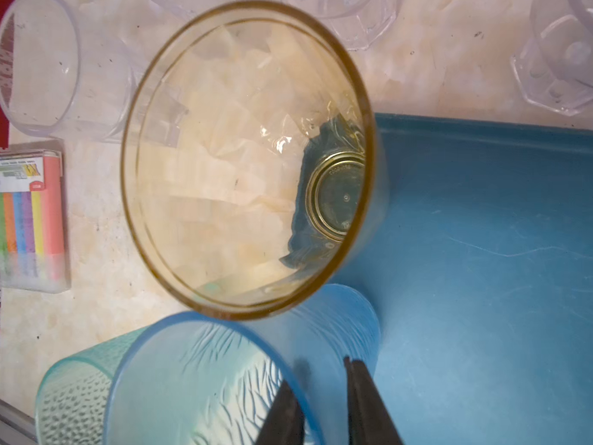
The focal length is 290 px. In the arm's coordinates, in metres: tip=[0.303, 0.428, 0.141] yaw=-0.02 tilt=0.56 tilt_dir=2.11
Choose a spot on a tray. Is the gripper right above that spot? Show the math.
Tray: at (542, 272)
Where the gripper would land: (377, 299)
Gap right in the image ≈ 0.102 m
Gap up in the image ≈ 0.024 m
Image right, in the arm's axes = (cos(yaw), sin(yaw)) = (cos(-0.02), sin(-0.02)) = (1.000, -0.020)
Image up, in the arm's axes = (-sin(yaw), cos(yaw)) = (0.020, 1.000)
Move = gap right · image right + gap up · image up = 0.102 · (1.000, -0.020) + 0.024 · (0.020, 1.000) = (0.102, 0.022) m
Target = tip + move = (0.303, 0.428) + (0.102, 0.022) = (0.405, 0.450) m
Length of the move = √(0.102² + 0.022²) = 0.104 m
Lined up (within 0.02 m)? 0.104 ≥ 0.02, so no
